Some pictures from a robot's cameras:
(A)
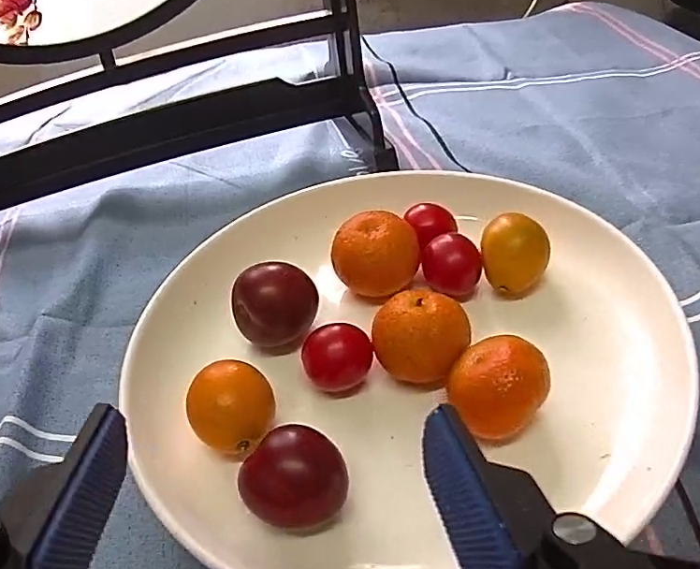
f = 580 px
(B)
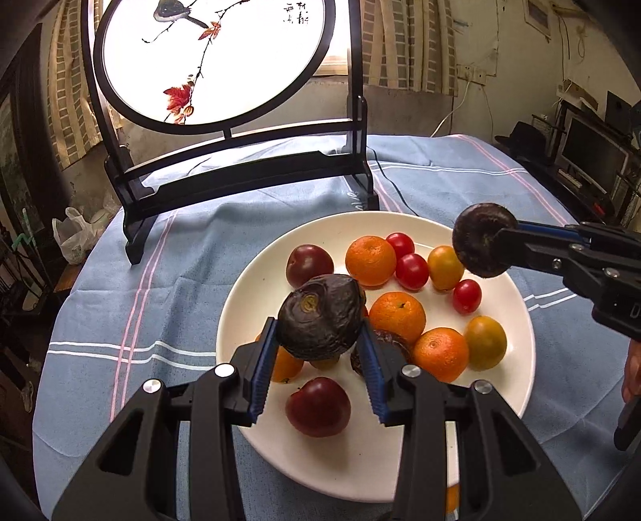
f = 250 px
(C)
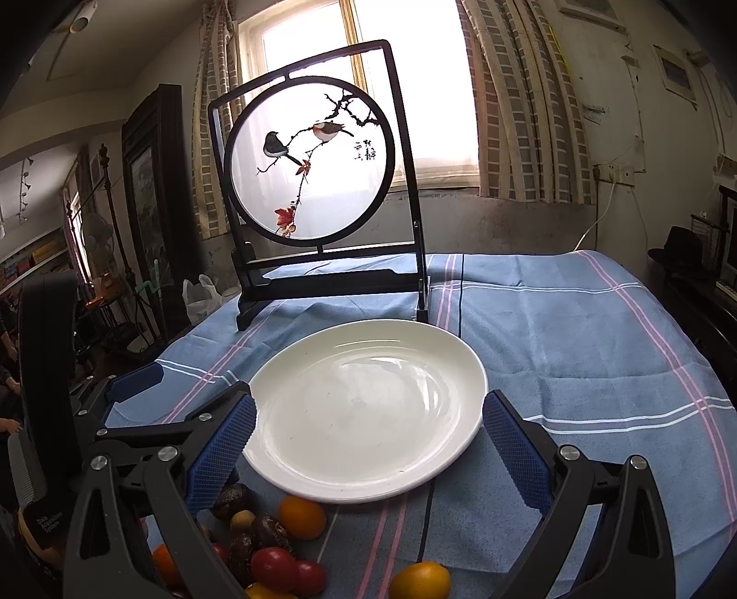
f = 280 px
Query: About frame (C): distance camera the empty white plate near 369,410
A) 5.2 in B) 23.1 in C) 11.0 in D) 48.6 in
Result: C
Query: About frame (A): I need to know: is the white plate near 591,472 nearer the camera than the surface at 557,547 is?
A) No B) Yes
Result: A
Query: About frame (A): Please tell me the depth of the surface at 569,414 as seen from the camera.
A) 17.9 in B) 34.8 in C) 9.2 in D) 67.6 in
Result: C
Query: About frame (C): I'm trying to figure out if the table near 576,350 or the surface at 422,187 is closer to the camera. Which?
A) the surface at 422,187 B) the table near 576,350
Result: B
